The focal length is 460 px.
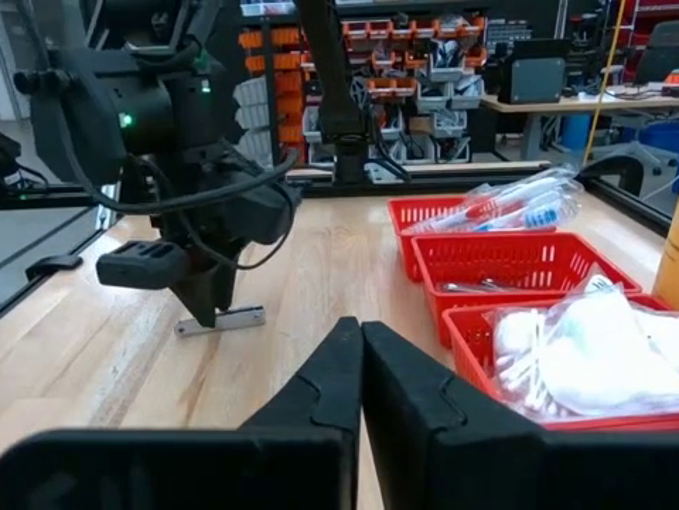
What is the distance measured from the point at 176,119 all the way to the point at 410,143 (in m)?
2.094

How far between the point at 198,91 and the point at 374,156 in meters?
0.513

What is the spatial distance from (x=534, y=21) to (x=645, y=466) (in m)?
4.097

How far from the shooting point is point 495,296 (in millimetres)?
345

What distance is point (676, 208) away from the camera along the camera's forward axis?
1.136 ft

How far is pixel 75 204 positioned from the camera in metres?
0.742

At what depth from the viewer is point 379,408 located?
0.081 meters

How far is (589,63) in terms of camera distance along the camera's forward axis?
2466mm

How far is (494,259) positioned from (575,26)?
3894mm

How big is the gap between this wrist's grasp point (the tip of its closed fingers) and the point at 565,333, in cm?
21.6

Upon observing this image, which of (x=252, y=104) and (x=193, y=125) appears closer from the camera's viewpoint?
(x=193, y=125)

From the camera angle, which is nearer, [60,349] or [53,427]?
[53,427]

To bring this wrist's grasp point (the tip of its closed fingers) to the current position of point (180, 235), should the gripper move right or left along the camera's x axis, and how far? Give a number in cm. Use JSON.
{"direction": "left", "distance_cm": 12.0}

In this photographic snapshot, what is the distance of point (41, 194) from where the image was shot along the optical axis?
2.435ft

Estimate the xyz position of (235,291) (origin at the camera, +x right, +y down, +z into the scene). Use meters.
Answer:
(-0.108, 0.038, 0.470)

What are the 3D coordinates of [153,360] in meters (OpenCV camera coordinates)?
(-0.154, 0.087, 0.368)

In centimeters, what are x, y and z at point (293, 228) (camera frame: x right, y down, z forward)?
(-6.4, -3.6, 62.2)

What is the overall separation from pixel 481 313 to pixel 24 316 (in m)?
0.421

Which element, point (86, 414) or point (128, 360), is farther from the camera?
point (128, 360)

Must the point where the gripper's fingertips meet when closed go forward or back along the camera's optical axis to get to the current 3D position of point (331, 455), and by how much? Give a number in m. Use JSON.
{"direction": "back", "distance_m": 0.076}

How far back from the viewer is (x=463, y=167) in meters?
0.795

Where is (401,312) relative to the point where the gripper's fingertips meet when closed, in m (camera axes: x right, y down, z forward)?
(0.051, 0.034, 0.314)

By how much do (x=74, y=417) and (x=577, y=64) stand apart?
9.215 feet

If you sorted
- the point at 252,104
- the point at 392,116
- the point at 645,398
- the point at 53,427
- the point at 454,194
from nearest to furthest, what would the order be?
1. the point at 645,398
2. the point at 53,427
3. the point at 454,194
4. the point at 392,116
5. the point at 252,104

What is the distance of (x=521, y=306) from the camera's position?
0.326 m

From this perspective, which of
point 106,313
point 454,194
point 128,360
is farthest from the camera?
point 454,194

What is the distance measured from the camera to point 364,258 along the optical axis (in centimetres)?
53.0
